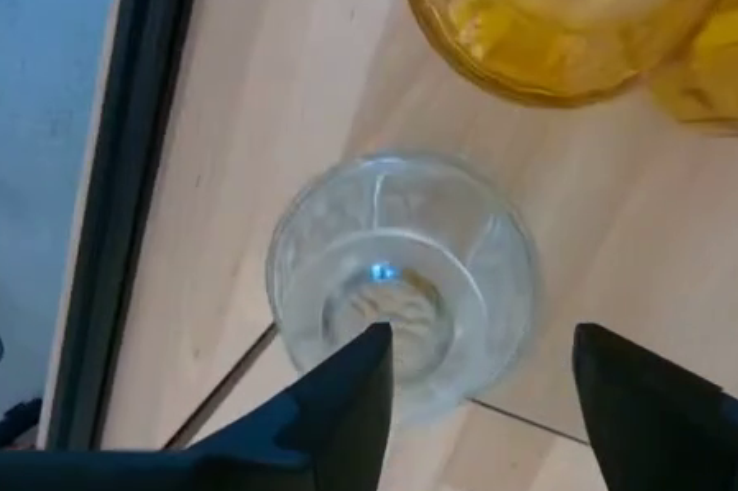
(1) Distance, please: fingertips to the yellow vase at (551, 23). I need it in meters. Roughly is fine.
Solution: 0.06
